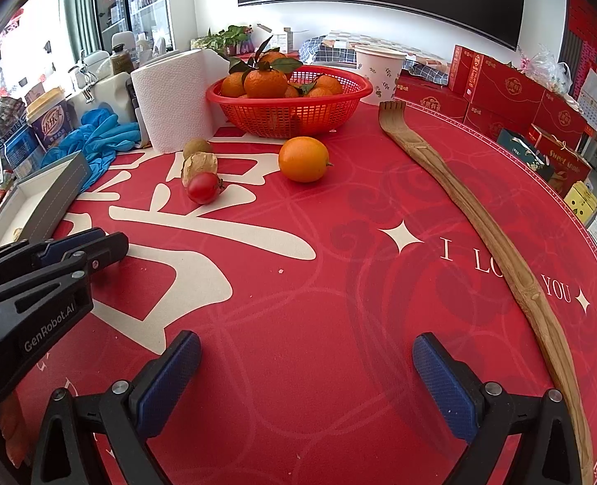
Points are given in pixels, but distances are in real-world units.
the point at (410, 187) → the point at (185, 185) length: 175 mm
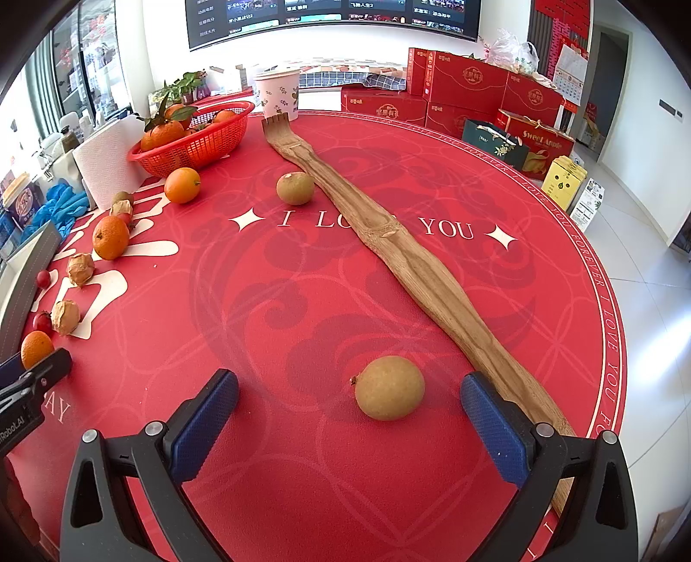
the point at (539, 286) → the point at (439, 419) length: 117 mm
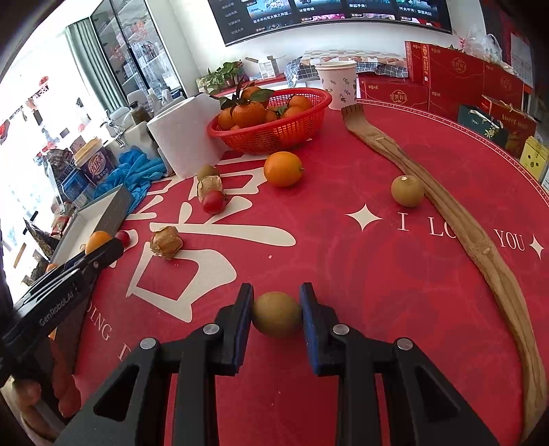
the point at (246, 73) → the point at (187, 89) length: 579 mm
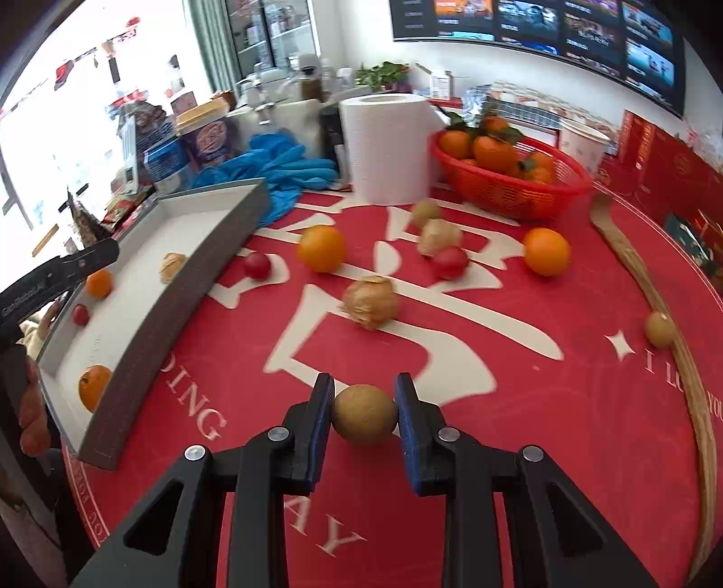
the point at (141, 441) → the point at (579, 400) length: 267 mm
